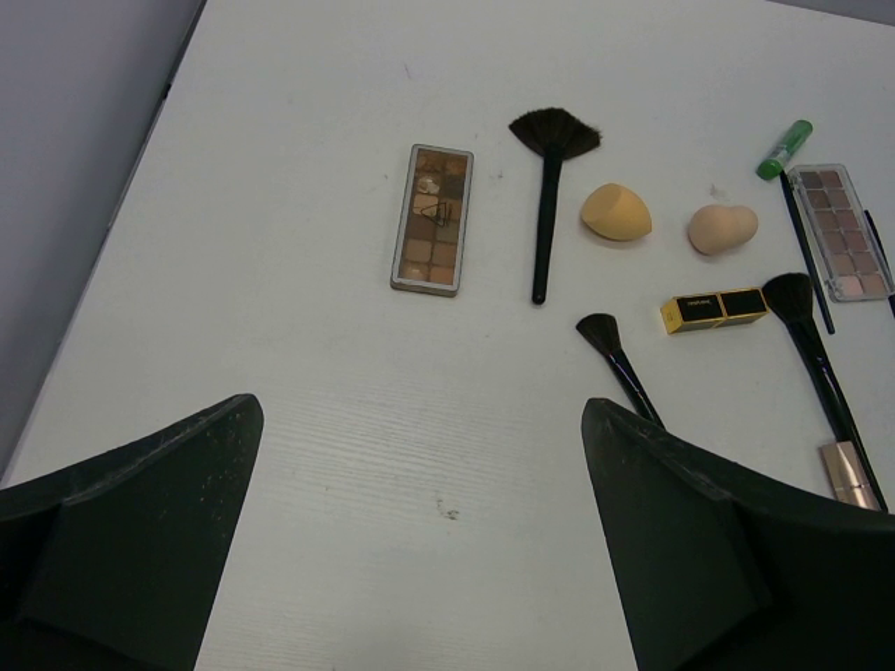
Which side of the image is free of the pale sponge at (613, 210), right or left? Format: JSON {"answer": "left"}
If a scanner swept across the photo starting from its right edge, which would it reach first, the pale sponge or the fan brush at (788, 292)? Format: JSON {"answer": "the fan brush"}
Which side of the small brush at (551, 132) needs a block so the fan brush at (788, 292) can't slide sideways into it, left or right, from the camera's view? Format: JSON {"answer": "right"}
